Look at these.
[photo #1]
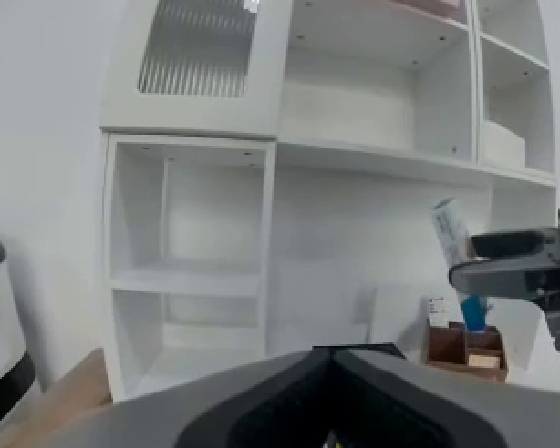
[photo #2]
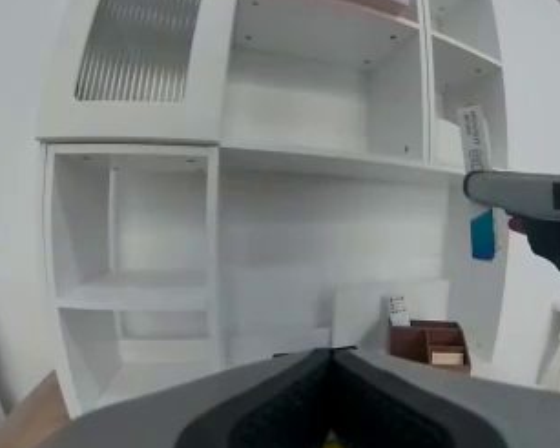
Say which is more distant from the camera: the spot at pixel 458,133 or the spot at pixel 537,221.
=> the spot at pixel 458,133
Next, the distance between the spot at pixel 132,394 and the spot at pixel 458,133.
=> roughly 95.0 cm
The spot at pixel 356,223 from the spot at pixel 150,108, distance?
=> Best guess: 58.6 cm.
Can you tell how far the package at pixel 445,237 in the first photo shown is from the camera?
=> Roughly 22.6 cm.
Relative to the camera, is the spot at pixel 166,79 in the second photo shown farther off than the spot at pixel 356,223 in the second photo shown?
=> No
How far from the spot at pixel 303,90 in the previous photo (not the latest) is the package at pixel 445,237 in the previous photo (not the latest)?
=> Straight line: 60.1 cm.
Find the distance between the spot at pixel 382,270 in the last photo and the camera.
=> I'd say 78.5 cm.
